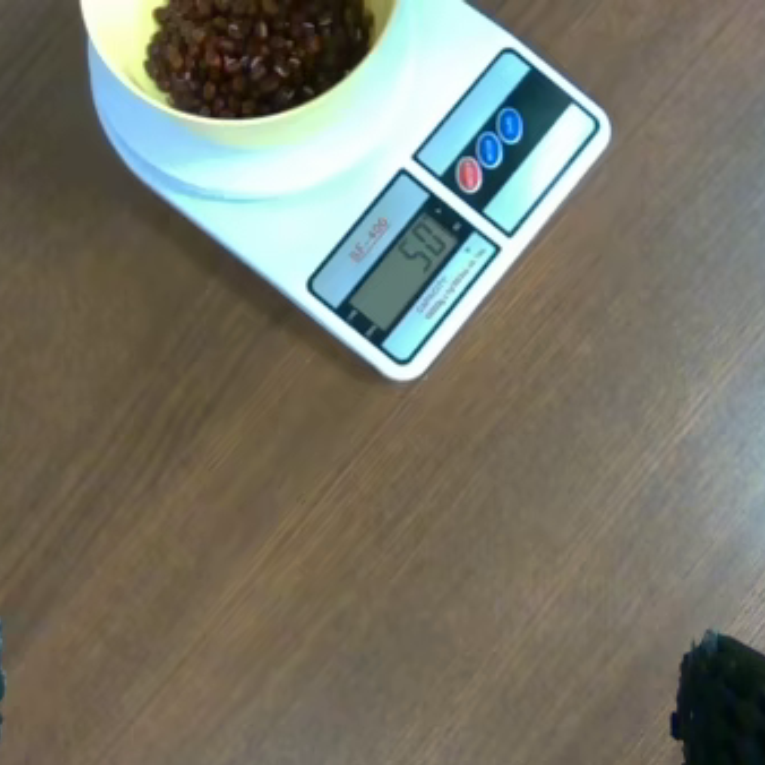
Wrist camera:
How far is the bowl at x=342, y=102 in front of your fingers, counting only the gripper's forward direction?
A) 23.2 cm
B) 43.2 cm
-> A
Does the hand have to go higher or lower in its camera image to point at the bowl?
A) down
B) up
-> B
Should the hand be moved left or right to match up with the scale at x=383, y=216?
A) right
B) left
-> A
Please report the left/right offset of the bowl from the gripper. Measure in cm.
-> 0.3 cm left
How far in front of the tool tip does the scale sit along the gripper's axis, ignoring sideways offset?
A) 11.4 cm
B) 25.1 cm
C) 5.2 cm
D) 54.9 cm
-> B
